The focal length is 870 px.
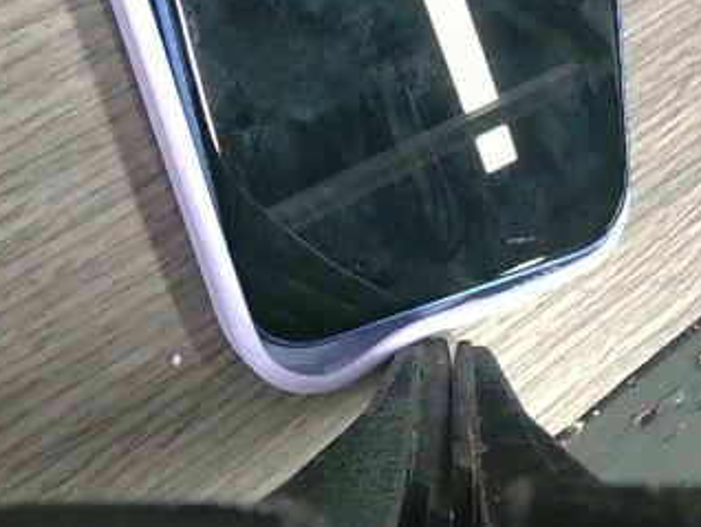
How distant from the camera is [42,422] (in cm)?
12.7

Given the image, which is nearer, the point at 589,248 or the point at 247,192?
the point at 247,192

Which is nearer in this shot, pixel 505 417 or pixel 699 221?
pixel 505 417

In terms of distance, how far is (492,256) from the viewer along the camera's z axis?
15.0 centimetres

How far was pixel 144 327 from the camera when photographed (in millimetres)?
131

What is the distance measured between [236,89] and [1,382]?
0.05 metres

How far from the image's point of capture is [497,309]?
153mm

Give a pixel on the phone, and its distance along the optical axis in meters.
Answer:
(375, 16), 0.132 meters

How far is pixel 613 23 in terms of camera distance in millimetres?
152

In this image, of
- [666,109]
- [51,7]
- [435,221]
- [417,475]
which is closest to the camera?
[417,475]

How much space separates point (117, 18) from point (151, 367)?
0.05m

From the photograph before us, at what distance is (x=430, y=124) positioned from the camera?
0.14m

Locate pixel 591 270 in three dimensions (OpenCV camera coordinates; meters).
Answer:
(0.047, 0.001, 0.166)

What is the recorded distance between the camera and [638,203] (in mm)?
168

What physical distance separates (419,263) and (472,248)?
0.035 feet

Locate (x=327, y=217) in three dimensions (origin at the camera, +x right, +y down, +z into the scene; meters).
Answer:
(-0.003, -0.007, 0.136)

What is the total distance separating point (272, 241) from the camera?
0.434 feet

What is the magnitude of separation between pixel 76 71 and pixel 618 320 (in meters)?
0.11
